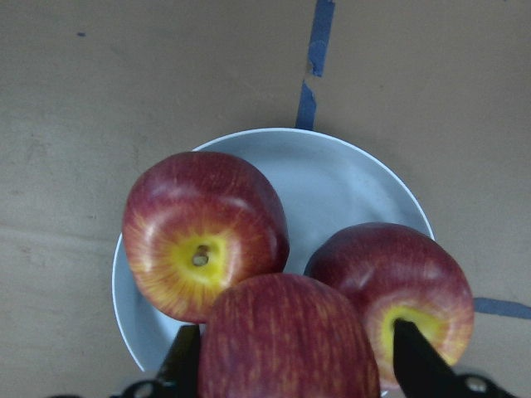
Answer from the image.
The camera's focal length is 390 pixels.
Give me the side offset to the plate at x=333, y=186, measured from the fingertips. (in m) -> Around 0.025 metres right.
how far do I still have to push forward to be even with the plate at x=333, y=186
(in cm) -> Close to 6.3 centimetres.
